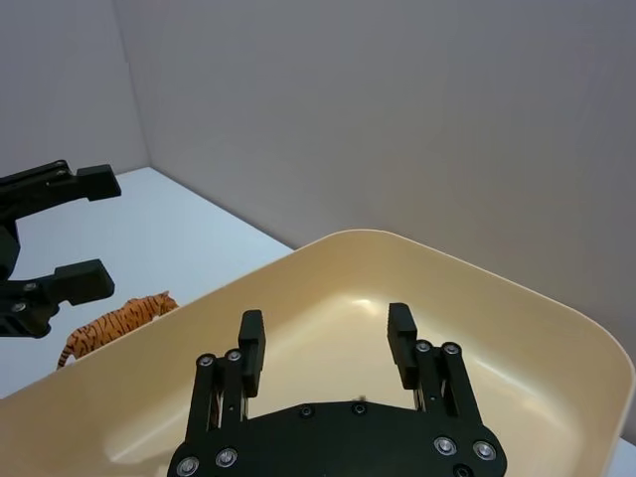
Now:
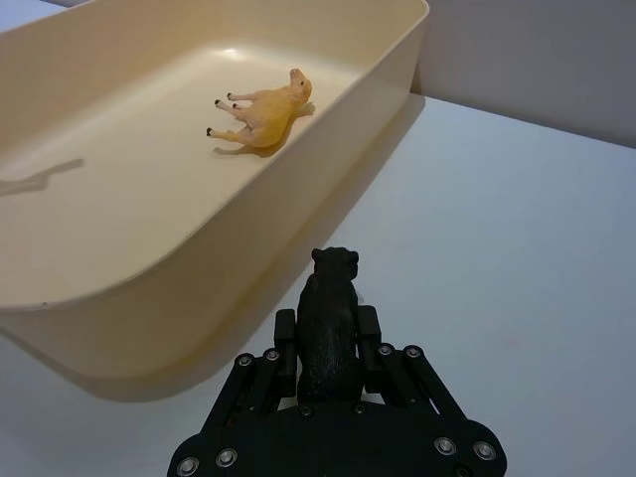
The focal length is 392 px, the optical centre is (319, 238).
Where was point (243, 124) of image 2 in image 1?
hidden
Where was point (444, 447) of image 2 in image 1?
on the gripper
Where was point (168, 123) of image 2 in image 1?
[288, 402]
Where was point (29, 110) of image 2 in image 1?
[156, 378]
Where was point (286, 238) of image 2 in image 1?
out of view
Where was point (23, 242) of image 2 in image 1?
out of view
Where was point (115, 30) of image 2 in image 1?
[259, 290]
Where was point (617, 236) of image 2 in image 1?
out of view
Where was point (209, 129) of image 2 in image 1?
hidden
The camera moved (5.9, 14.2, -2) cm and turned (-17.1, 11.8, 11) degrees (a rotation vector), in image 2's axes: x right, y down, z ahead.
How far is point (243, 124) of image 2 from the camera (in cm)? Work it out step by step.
In image 1: hidden, so can't triangulate
Estimated depth ≈ 33.4 cm
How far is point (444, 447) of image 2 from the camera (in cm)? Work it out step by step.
In image 1: it moves with the camera, so can't triangulate
Estimated depth ≈ 10.0 cm
